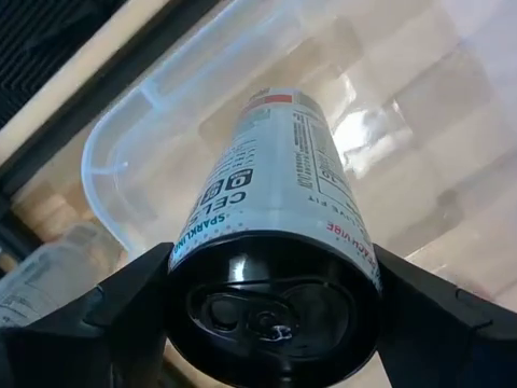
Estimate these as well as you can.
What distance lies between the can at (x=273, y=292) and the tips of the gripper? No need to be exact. 3 centimeters
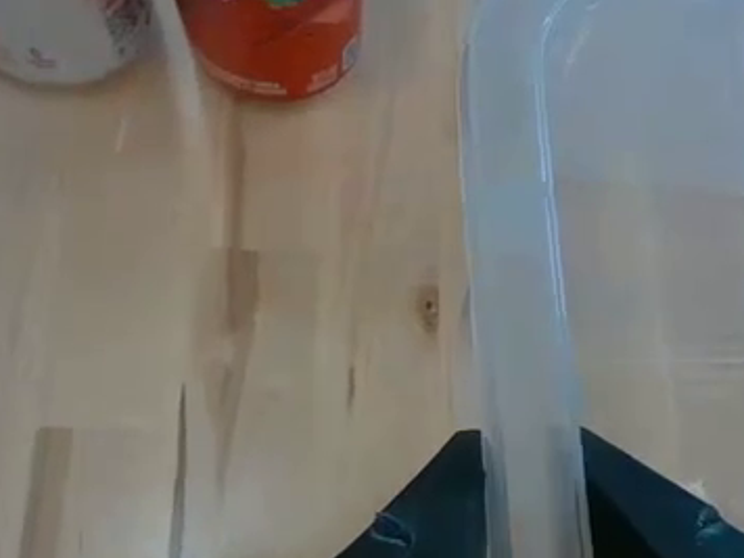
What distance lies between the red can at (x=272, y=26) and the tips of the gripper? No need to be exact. 18 centimeters
